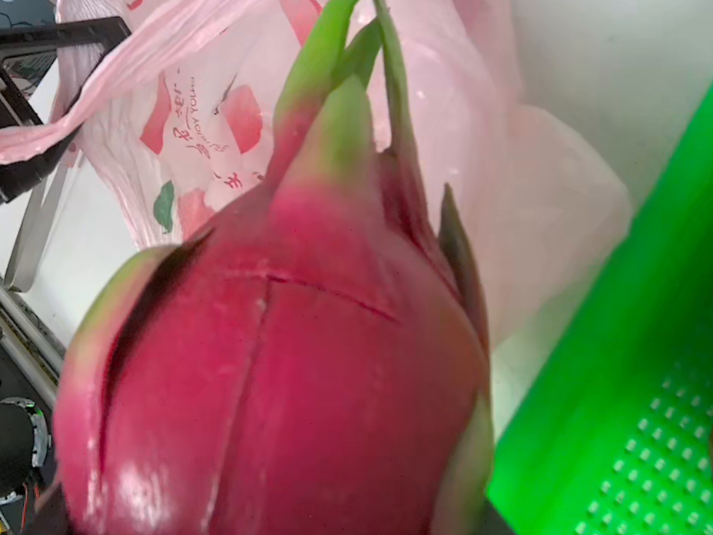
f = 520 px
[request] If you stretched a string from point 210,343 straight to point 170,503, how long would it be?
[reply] Around 20 millimeters.
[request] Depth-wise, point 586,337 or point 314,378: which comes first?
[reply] The closer one is point 314,378.
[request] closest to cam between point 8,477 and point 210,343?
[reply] Point 210,343 is closest.
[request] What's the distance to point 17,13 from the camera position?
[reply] Point 17,13 sits about 495 millimeters away.
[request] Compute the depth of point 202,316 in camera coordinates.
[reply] About 73 millimeters from the camera.
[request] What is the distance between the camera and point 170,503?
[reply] That's 69 millimeters.
